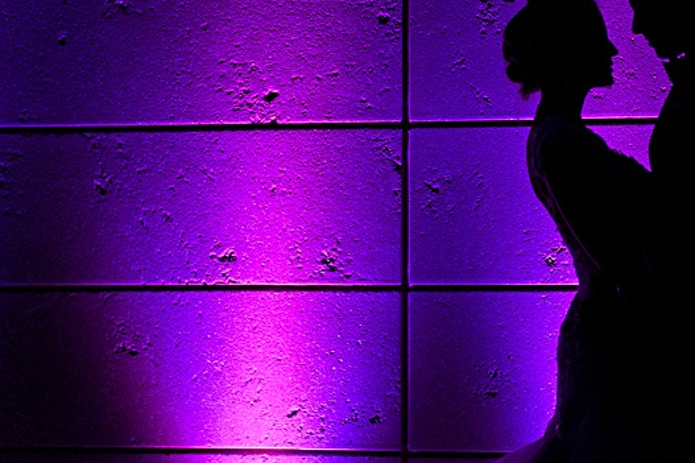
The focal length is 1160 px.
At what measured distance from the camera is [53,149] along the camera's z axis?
389cm

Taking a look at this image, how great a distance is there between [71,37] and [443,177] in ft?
4.37

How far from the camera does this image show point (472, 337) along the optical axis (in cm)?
369

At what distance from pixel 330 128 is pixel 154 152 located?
590 mm

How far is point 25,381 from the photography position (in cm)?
390

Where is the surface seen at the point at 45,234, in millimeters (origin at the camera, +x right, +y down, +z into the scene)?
(-1003, 8, 3892)

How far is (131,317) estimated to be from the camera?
12.6ft

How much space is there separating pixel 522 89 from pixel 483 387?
1541 mm

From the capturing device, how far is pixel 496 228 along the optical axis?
369 cm

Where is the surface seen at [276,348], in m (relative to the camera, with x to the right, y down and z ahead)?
(-0.23, 0.38, 3.77)

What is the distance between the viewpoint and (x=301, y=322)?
3766mm

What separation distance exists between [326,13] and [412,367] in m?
1.18

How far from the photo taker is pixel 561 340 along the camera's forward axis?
7.86ft

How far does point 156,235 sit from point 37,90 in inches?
25.1

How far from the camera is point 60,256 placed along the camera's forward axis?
389cm

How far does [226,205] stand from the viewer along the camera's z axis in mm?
3808

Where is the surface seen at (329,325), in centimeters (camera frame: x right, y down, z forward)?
(-6, 30, 375)

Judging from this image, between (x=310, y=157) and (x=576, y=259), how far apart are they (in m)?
1.64
